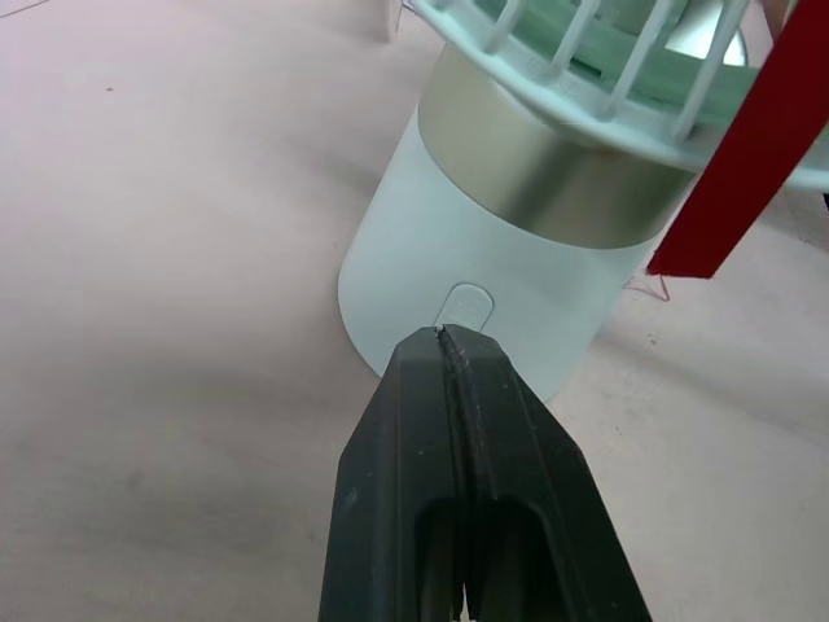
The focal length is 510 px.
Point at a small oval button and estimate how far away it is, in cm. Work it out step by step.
Position in the image: (465, 307)
Edge pixels: (446, 300), (485, 321)
Apparent size = sqrt((485 - 446)^2 + (321 - 300)^2) = 44 px
Physical size: about 1.0 cm
Depth = focal length * physical size / apparent size = 510 * 1.0 / 44 = 11.6 cm
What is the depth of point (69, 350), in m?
0.128
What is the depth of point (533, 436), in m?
0.066
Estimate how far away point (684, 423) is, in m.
0.172
